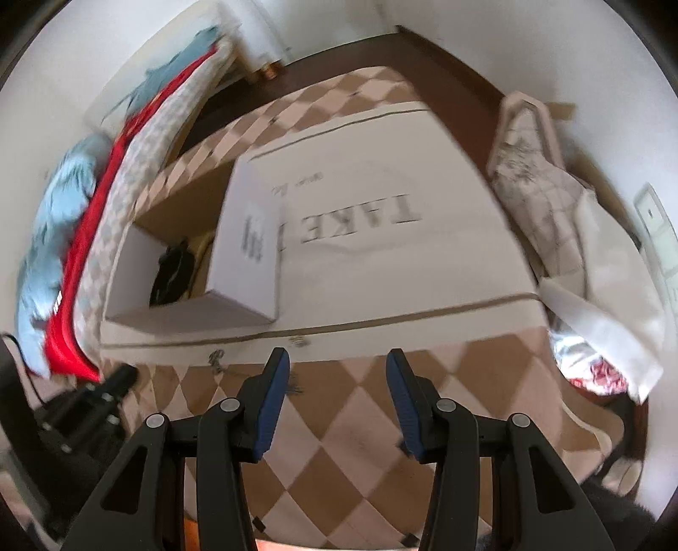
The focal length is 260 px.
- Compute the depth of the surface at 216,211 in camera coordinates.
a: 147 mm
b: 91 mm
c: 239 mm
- c
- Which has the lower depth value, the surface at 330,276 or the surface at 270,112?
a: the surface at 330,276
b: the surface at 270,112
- a
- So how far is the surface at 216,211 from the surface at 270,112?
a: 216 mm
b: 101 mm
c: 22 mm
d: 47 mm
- a
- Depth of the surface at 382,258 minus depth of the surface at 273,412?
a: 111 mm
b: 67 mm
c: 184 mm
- a
